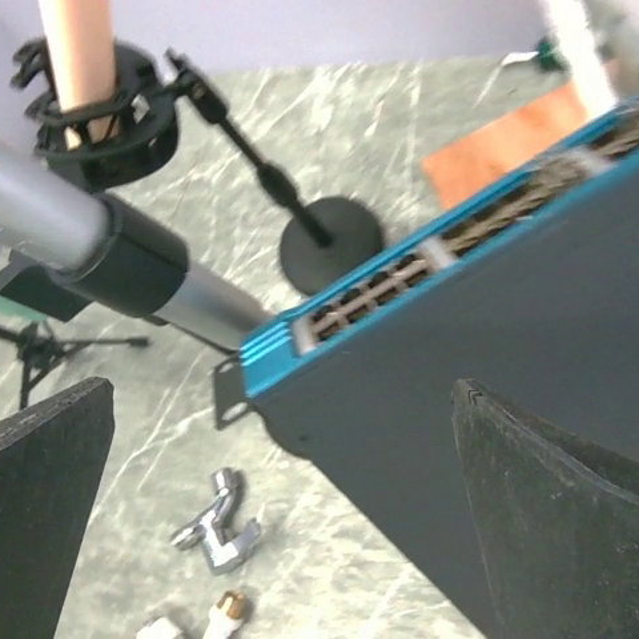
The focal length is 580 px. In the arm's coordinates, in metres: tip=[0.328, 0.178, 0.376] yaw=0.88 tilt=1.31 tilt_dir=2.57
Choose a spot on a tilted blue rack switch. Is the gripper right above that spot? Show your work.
Tilted blue rack switch: pixel (593, 306)
Going straight down, the gripper lands at: (419, 471)
Offset right in the image: about 0.085 m
Offset up in the image: about 0.057 m
Image right, in the arm's axes = (cos(yaw), sin(yaw)) = (cos(0.88), sin(0.88)) = (0.637, 0.771)
Image up, in the arm's axes = (-sin(yaw), cos(yaw)) = (-0.771, 0.637)
Move = offset right * image right + offset up * image up = 0.085 * (0.637, 0.771) + 0.057 * (-0.771, 0.637) = (0.010, 0.102) m
Goal = tip + move = (0.328, 0.178) + (0.010, 0.102) = (0.338, 0.280) m
Length of the move = sqrt(0.010^2 + 0.102^2) = 0.102 m
Lined up (within 0.02 m)? 0.102 >= 0.02, so no
